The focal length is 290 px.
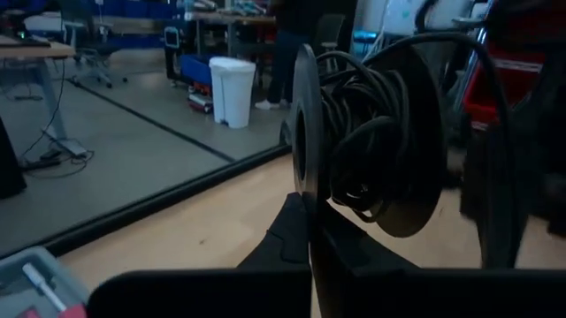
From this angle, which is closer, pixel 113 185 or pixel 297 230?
pixel 297 230

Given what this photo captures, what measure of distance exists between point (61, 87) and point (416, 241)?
14.346 ft

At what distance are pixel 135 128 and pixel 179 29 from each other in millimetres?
1640

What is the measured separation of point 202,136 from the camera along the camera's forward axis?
265.4 centimetres

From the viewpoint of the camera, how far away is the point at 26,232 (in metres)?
1.383

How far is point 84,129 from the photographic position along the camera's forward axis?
255.4 centimetres

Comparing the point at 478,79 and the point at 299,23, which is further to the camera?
the point at 299,23

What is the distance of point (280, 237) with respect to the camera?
73 millimetres

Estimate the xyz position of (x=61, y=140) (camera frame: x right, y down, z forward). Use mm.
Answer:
(-1775, -164, 2250)

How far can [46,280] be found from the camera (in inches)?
10.31

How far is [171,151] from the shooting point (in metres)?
2.314

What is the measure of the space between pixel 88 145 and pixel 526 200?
8.971 feet

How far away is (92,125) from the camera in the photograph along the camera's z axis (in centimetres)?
265.1

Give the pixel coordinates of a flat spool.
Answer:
(305,141)

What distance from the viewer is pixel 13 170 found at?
1.595 metres

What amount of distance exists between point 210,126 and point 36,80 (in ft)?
4.459

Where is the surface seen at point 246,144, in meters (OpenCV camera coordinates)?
(-0.345, -0.153, 2.569)

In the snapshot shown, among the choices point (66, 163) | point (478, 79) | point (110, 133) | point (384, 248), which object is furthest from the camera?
point (110, 133)
